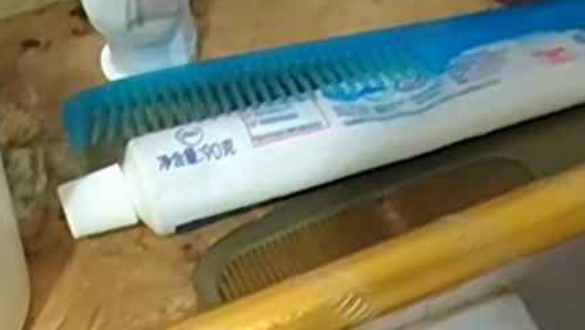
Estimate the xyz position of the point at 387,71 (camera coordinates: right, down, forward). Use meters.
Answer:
(0.029, -0.028, 0.264)

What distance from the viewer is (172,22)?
255 millimetres

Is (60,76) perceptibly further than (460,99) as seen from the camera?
Yes

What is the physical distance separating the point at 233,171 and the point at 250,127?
14mm

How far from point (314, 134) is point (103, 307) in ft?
0.238

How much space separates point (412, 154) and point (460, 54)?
0.138 ft

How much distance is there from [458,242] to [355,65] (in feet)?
0.229

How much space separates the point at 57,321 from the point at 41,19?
0.117m

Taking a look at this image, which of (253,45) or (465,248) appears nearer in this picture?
(465,248)

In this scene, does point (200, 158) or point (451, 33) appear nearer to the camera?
point (200, 158)

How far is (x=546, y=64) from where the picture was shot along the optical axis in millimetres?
260

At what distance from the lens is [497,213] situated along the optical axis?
0.740 ft

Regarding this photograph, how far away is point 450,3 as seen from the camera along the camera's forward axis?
11.77 inches

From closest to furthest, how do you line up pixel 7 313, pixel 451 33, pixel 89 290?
pixel 7 313
pixel 89 290
pixel 451 33

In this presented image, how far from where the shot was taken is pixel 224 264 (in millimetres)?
232

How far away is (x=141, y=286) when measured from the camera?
0.233 meters

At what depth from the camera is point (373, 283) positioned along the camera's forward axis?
21.6 cm

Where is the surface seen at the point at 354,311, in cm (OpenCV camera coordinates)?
(1.5, 3.6, 21.3)

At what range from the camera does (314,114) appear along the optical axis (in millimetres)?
240

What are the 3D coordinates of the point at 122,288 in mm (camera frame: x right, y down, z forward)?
(-46, 33, 233)

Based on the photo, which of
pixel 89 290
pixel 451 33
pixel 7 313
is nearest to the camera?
pixel 7 313

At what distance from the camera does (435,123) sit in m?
0.244

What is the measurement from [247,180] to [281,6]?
9.2 cm
